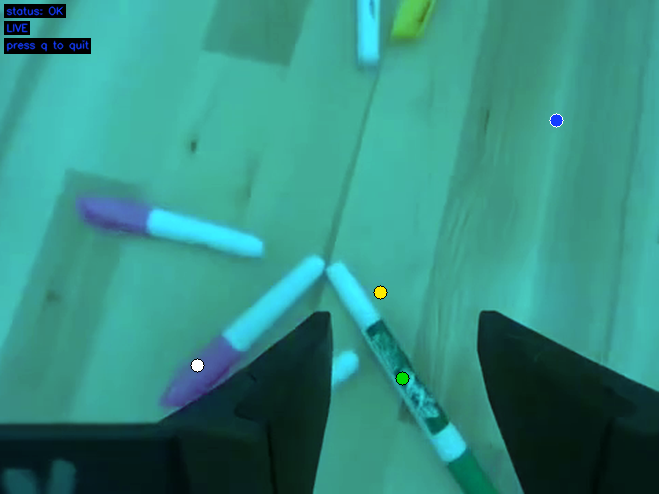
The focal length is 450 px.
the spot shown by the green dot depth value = 17.4 cm
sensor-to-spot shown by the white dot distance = 18.4 cm
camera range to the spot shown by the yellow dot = 18.8 cm
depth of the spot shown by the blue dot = 19.4 cm
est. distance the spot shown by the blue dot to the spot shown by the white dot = 18.9 cm
